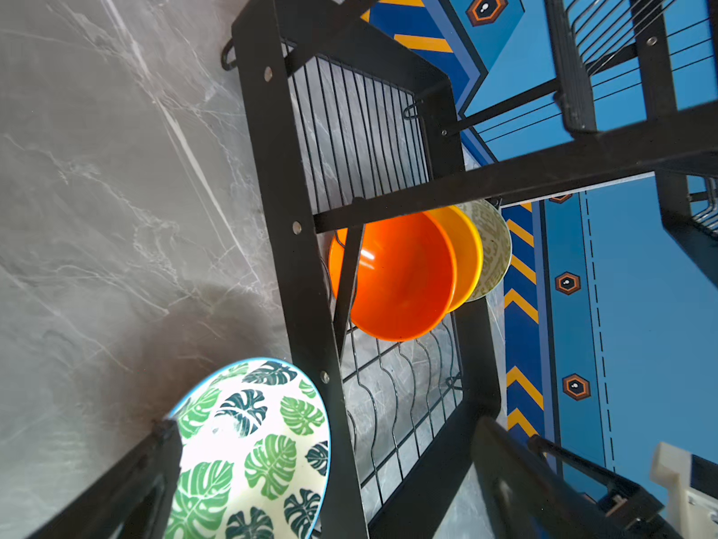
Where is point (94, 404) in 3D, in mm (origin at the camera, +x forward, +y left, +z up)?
(151, 144, -68)

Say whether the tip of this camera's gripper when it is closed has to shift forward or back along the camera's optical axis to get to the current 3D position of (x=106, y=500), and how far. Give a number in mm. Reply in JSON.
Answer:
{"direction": "back", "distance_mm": 38}

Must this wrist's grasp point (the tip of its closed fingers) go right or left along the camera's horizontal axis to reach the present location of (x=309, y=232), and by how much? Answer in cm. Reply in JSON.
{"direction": "left", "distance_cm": 2.4}

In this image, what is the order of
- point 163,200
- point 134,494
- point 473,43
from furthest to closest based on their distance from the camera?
point 473,43, point 163,200, point 134,494

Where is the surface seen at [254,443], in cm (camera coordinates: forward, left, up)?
(21.0, 7.5, -11.6)

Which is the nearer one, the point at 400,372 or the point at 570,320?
the point at 400,372

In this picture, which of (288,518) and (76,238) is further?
(288,518)

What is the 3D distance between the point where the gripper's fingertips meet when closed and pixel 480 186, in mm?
108

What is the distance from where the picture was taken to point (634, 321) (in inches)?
24.33

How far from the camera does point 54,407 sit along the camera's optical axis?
13.9 cm

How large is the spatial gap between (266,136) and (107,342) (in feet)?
0.505

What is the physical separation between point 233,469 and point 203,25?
11.90 inches

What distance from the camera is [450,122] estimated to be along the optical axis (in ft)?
1.302

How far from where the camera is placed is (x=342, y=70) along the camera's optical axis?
32.5 centimetres

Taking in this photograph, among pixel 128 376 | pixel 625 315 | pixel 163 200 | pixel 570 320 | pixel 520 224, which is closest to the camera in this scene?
pixel 128 376

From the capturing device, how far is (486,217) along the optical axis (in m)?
0.330

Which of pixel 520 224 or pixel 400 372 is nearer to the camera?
pixel 400 372

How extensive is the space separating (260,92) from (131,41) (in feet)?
0.275

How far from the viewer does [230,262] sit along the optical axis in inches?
8.57

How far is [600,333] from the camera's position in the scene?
0.645 metres

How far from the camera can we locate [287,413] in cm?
21.0

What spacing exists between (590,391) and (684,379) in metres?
0.130

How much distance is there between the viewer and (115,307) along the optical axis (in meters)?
0.161

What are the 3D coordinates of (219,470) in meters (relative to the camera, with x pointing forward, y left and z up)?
(0.194, 0.094, -0.125)

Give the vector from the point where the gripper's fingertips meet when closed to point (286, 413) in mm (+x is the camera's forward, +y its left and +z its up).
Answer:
(115, 43, -46)

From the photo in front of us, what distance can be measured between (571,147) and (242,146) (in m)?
0.213

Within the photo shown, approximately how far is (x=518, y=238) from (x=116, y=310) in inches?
32.05
